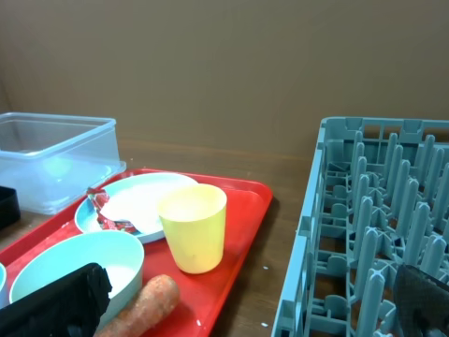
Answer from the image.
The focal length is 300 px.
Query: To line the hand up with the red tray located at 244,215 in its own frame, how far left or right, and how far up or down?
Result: Shift 1.0 cm left and 17.9 cm down.
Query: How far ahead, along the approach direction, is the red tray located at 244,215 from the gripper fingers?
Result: Around 30.6 cm to go.
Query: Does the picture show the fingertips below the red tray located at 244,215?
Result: Yes.
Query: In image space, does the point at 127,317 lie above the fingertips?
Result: No.
